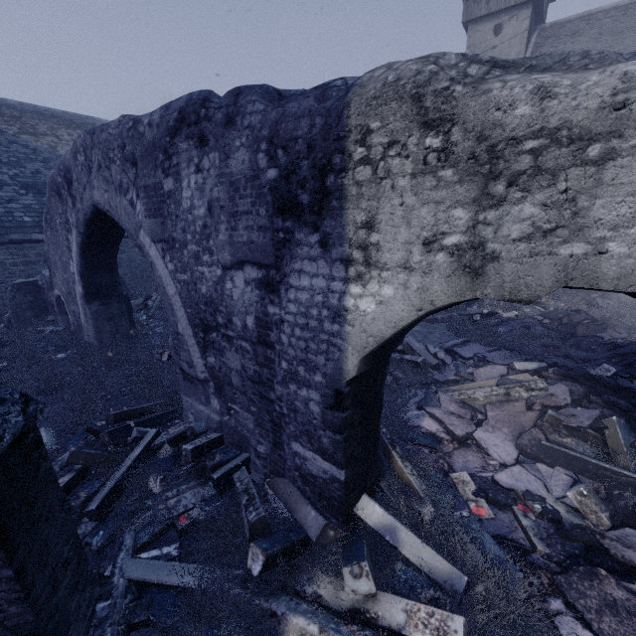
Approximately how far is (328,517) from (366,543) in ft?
1.63

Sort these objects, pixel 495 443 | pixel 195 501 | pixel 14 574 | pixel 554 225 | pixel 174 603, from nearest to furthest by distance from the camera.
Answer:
pixel 554 225
pixel 14 574
pixel 174 603
pixel 195 501
pixel 495 443

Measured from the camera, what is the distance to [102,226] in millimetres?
6641

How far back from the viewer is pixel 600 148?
1.42 metres

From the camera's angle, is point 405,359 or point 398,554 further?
point 405,359

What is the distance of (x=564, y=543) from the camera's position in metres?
3.30

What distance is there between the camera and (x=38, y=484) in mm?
2271

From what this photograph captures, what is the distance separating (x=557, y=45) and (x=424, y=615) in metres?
24.6

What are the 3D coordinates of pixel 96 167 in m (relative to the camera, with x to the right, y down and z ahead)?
(-3.57, -2.43, 5.13)

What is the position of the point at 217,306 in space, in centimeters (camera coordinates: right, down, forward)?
(-122, -14, 384)

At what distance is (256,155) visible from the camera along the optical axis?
9.25 feet

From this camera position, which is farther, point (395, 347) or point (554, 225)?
point (395, 347)

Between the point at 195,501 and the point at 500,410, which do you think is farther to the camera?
the point at 500,410

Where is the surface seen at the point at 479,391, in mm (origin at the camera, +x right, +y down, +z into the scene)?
(2906, 1314, 5723)

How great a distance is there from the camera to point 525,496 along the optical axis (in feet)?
12.7

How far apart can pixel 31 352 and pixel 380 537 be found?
32.2 feet

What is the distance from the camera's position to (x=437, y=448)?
15.6 ft

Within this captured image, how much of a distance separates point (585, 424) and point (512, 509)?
1.74 m

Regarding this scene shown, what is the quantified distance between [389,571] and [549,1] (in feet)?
95.1

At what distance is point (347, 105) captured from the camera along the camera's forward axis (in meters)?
2.16

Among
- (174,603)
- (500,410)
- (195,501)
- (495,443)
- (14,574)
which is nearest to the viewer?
(14,574)

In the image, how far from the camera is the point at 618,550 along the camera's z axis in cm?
315

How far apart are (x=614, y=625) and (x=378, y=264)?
11.7 ft
